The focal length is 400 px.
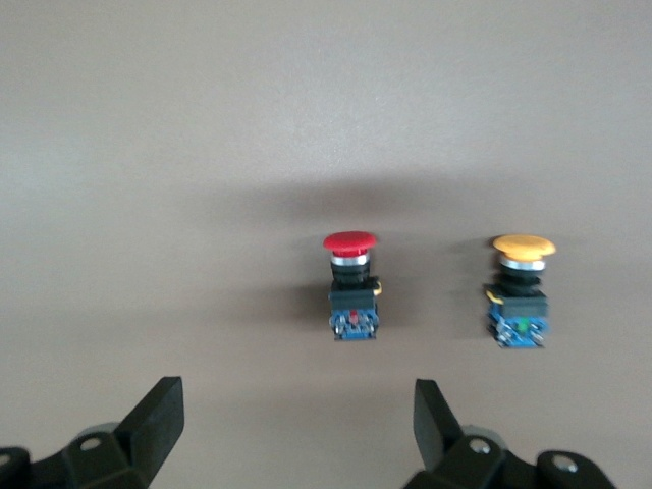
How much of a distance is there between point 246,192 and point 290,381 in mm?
165

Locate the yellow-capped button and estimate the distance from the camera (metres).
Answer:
(522, 290), 0.283 metres

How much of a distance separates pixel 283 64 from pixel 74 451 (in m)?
0.264

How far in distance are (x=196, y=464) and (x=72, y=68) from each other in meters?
0.352

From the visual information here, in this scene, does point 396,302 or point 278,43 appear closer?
point 278,43

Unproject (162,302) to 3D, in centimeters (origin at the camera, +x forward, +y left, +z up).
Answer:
(33.3, 14.1, -4.7)

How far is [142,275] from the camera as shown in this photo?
0.329 m

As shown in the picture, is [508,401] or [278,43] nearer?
[278,43]

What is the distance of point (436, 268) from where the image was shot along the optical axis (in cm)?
31.0

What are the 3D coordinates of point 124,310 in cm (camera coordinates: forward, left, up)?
(33.7, 17.5, -5.5)

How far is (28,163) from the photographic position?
31.5 cm

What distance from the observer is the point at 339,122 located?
29.2 cm

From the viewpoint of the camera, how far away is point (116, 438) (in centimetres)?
11.3

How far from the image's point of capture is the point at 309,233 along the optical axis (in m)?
0.312

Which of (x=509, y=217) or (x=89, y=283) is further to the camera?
(x=89, y=283)

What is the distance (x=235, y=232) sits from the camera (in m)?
0.316

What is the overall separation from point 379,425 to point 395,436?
0.059 ft

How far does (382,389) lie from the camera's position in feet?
1.101
